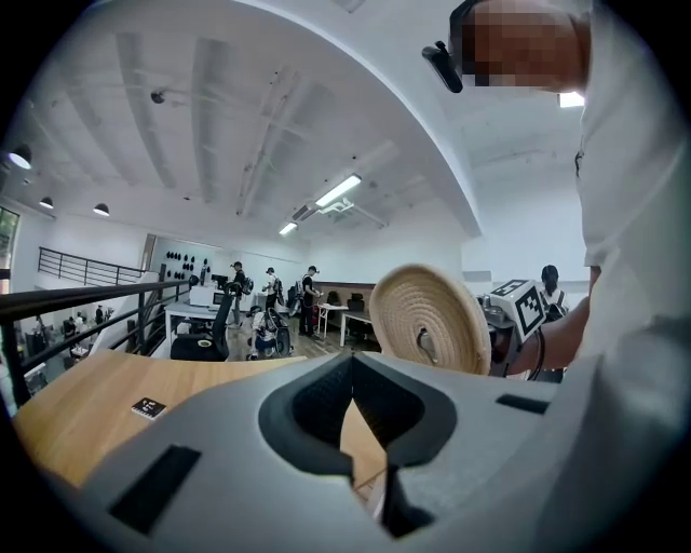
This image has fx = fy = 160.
I'm wondering how far pixel [287, 282] is from pixel [465, 308]. (in m) Just the number.
6.08

Which would the camera see as farther away: pixel [335, 264] or pixel [287, 282]?
pixel [287, 282]

depth of pixel [410, 166]
(in m) Just the number.
2.28

I need to know: is pixel [465, 308] over 0.05 m from the camera? Write 1 for yes and 0 for no.
1

1 m: is pixel [360, 318] farther than that from the camera? Write 1 for yes and 0 for no.
1

